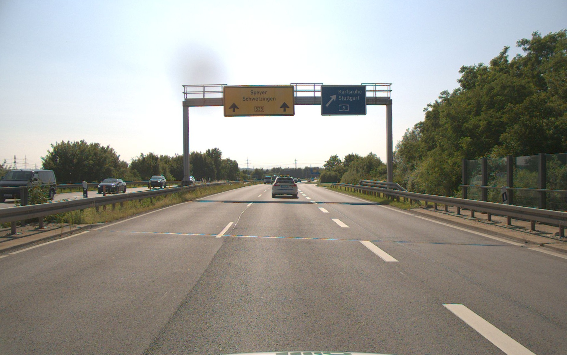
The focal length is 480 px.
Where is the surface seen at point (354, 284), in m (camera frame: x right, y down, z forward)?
(0.96, 1.50, 6.86)

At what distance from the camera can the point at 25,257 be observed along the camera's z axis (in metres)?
8.77

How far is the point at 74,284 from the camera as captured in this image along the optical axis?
668 cm

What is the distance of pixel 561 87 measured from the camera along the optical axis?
24754 millimetres

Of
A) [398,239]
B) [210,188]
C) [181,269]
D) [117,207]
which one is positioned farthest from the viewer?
[210,188]

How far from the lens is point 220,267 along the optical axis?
8.01 metres

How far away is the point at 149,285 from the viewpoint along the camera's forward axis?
6690mm

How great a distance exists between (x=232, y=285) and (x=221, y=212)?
516 inches

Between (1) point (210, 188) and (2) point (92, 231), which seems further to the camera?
(1) point (210, 188)

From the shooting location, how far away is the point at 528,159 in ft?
87.7

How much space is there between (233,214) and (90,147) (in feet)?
148

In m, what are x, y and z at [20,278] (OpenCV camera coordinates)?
(-3.96, 1.46, 7.06)

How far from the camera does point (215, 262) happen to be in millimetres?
8426

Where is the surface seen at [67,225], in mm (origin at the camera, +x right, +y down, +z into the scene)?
(-6228, 1360, 13458)

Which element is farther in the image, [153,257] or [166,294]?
[153,257]

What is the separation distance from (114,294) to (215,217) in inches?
444

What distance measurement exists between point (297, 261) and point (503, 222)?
935 centimetres

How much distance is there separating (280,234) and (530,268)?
6342 mm

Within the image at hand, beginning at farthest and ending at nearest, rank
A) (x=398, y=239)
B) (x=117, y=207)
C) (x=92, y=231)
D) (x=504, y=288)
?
(x=117, y=207) > (x=92, y=231) > (x=398, y=239) > (x=504, y=288)

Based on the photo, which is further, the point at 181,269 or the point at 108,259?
the point at 108,259

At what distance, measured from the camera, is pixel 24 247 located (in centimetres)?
995

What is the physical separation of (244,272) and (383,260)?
2.76 meters

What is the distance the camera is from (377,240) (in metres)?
11.9
